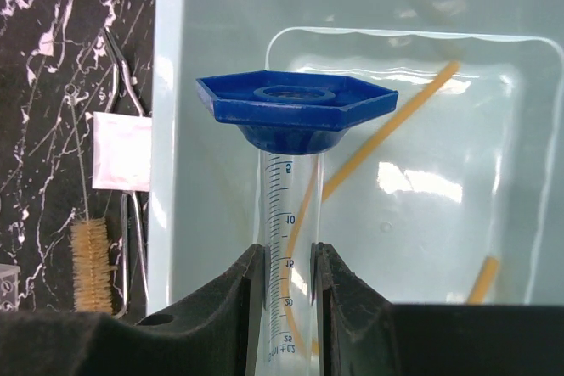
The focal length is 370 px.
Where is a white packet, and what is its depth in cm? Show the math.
Position in the image: (121, 131)
Edges: (120, 189), (122, 115)
Apparent span = sqrt((122 - 120)^2 + (189 - 115)^2) = 74 px
Physical span ≈ 5.8 cm
Depth = focal length * physical span / apparent span = 370 * 5.8 / 74 = 29.0 cm
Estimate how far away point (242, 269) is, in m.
0.110
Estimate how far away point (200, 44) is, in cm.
14.9
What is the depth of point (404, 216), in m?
0.272
